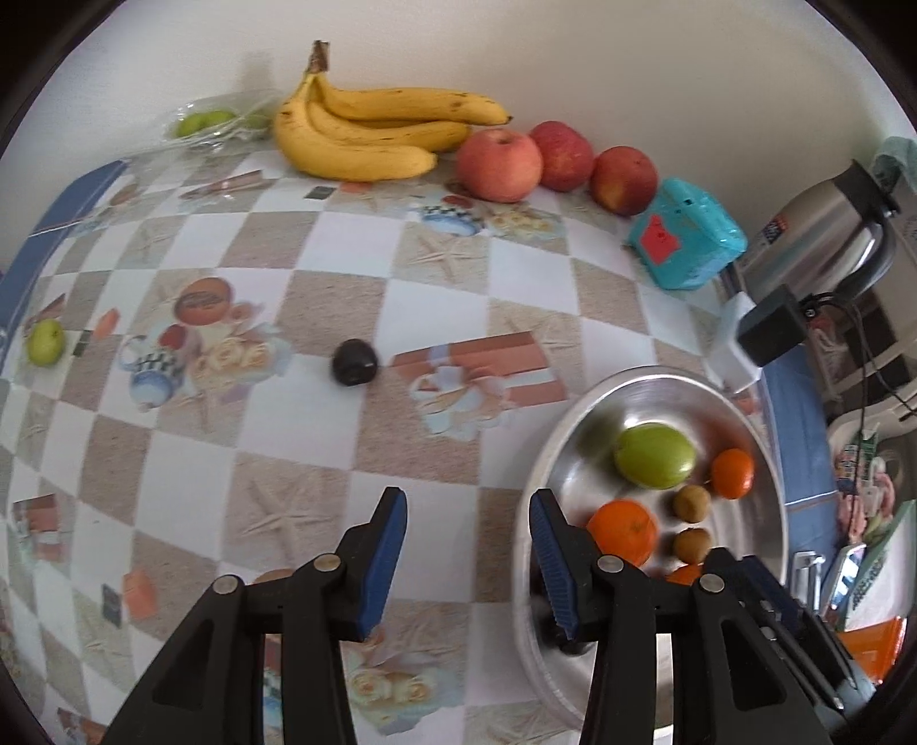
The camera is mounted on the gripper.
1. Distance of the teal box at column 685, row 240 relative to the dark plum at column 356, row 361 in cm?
27.0
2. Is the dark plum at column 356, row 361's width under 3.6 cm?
Yes.
